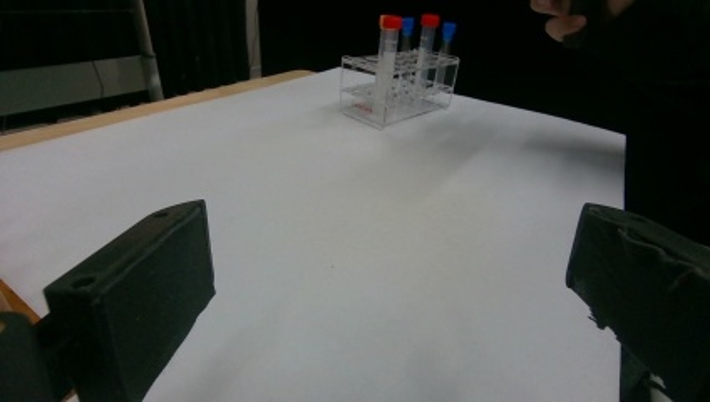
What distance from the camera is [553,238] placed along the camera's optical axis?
287mm

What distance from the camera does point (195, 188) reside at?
30.9 cm

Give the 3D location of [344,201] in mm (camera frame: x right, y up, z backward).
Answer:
(-9, 0, -309)

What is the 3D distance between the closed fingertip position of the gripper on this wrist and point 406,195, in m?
0.217

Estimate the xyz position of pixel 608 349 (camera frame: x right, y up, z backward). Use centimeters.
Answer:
(14.3, -8.3, -20.3)

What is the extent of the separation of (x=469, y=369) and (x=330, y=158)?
0.816ft

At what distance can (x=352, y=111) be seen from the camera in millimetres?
499

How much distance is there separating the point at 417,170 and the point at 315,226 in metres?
0.142

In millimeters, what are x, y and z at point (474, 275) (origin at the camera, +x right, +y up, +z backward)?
(81, -50, -245)

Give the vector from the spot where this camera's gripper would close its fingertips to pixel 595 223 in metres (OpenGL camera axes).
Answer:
(0.044, 0.003, 0.034)

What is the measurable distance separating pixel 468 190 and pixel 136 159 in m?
0.315

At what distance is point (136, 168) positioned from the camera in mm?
330

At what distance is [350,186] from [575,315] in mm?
196

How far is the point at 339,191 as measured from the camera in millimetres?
322

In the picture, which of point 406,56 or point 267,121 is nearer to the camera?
point 267,121

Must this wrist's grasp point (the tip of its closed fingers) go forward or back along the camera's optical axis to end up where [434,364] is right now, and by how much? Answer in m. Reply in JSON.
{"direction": "forward", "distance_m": 0.073}

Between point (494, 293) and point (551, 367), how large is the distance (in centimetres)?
5.3

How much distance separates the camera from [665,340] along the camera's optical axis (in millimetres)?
66

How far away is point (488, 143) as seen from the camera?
0.449m

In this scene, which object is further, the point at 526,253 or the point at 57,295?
the point at 526,253

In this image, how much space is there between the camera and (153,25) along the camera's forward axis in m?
2.035

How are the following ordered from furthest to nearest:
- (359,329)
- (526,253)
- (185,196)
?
(185,196) → (526,253) → (359,329)

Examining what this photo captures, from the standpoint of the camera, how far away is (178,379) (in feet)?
0.553

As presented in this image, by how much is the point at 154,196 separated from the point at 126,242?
254 millimetres

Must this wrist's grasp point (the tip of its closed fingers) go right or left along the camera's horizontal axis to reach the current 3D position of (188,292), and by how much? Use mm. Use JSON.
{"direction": "left", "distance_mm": 46}

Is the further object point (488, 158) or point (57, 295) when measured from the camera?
point (488, 158)

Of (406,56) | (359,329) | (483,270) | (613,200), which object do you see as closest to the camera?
(359,329)
